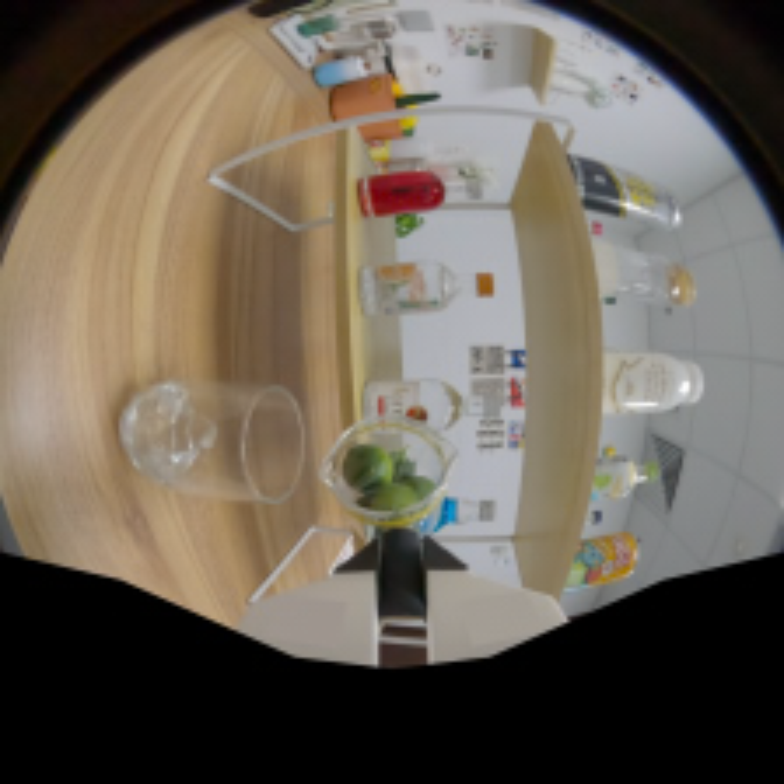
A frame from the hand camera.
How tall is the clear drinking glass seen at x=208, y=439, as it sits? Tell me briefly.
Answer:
It's 13.6 cm tall.
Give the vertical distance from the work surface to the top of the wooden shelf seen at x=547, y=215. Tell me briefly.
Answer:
It reaches 32.2 cm.
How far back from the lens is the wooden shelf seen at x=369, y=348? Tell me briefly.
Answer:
Estimated at 24.1 cm.
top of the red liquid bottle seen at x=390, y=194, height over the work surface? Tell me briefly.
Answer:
It reaches 22.1 cm.
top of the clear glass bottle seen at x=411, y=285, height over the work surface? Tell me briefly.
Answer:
Its top is 25.1 cm up.
